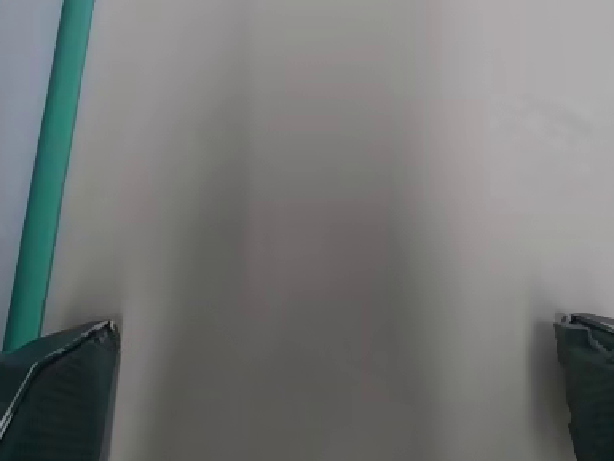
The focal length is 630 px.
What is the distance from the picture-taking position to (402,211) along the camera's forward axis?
0.364 feet

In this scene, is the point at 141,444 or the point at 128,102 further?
the point at 128,102

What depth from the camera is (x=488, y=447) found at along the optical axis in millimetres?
96

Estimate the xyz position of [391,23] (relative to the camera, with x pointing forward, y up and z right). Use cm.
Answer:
(12.1, 3.9, 1.6)

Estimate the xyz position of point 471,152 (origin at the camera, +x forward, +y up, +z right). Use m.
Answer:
(0.114, 0.014, 0.029)

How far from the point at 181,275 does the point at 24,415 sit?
0.043 meters

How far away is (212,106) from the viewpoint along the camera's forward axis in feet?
0.382

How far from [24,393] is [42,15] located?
0.071 meters

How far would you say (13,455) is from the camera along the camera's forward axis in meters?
0.062

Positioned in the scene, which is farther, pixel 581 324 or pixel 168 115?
pixel 168 115

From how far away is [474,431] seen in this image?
0.319 ft

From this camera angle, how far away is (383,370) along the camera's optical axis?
10.1 centimetres

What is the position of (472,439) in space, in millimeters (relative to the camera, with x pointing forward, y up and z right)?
(97, -33, 26)

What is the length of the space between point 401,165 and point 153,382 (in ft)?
0.187

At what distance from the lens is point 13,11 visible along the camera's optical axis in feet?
0.320

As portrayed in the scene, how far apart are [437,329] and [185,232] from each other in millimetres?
46

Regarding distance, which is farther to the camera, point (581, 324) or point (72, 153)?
point (72, 153)

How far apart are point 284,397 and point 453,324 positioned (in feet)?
0.100

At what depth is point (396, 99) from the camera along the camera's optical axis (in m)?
0.117

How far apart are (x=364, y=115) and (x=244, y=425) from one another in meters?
0.059

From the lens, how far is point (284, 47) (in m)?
0.120
